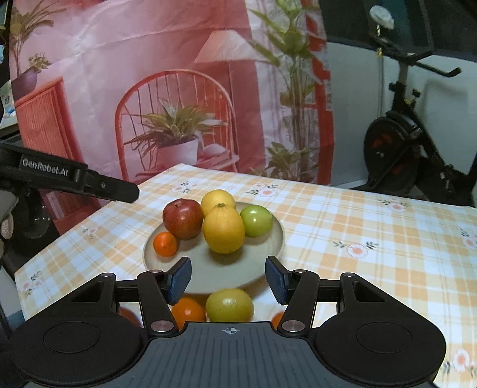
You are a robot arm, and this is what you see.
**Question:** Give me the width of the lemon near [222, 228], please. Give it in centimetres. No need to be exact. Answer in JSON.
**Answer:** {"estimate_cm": 5}

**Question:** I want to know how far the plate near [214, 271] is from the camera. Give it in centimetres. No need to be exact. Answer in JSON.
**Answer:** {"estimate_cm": 28}

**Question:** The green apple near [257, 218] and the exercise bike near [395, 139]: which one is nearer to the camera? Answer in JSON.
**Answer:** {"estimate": "green apple"}

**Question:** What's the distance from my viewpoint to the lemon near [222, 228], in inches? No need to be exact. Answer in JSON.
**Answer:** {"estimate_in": 11}

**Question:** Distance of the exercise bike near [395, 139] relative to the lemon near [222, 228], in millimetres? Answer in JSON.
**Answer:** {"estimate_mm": 1211}

